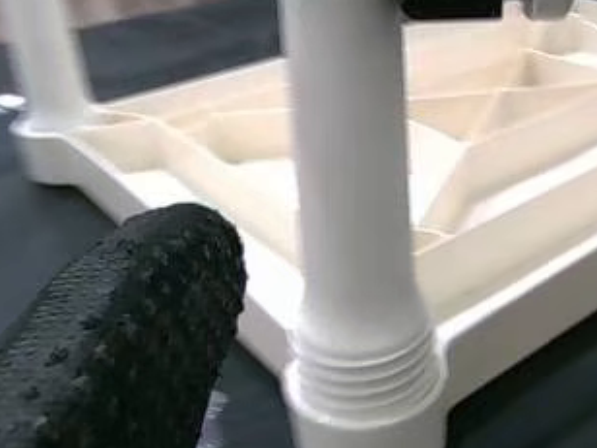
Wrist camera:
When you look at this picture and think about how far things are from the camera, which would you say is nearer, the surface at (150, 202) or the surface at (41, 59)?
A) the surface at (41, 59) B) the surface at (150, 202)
B

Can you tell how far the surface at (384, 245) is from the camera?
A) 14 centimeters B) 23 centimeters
B

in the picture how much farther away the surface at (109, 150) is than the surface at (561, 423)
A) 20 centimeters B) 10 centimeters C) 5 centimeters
A

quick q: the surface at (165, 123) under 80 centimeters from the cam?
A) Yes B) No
A

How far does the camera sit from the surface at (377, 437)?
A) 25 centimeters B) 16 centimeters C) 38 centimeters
A

